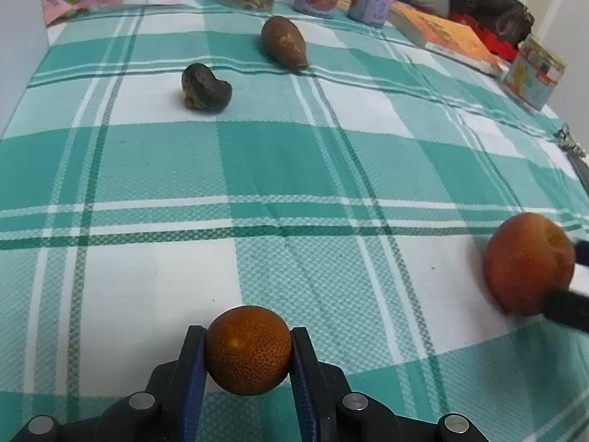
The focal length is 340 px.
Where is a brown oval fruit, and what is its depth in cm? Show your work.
Pixel: (248, 345)
Edge pixels: (248, 305), (248, 394)
Size in the image = 394 - 305 = 89 px
Actual size ≈ 3.1 cm
Distance = focal length * actual size / size in the image = 340 * 3.1 / 89 = 11.8 cm
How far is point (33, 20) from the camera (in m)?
0.22
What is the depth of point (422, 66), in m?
0.37
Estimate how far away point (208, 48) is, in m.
0.29
